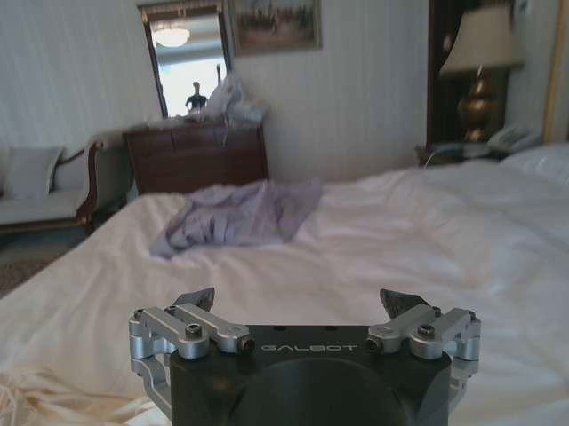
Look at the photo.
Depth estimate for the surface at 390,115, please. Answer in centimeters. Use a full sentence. In this image, the depth of the surface at 390,115 is roughly 331.0cm.
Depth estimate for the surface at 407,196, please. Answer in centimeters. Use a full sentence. In this image, the depth of the surface at 407,196 is roughly 113.3cm.
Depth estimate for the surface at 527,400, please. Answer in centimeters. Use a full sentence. In this image, the depth of the surface at 527,400 is roughly 41.1cm.
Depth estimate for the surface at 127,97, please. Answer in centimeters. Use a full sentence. In this image, the depth of the surface at 127,97 is roughly 321.2cm.
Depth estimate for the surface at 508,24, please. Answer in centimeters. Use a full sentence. In this image, the depth of the surface at 508,24 is roughly 181.3cm.
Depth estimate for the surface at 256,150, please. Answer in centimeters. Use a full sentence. In this image, the depth of the surface at 256,150 is roughly 291.0cm.
